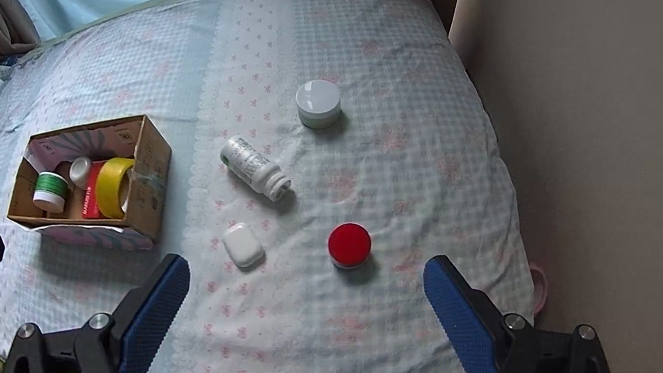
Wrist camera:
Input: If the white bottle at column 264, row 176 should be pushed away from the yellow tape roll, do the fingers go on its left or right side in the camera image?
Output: left
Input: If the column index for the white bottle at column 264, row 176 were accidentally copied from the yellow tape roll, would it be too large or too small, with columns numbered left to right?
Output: too small
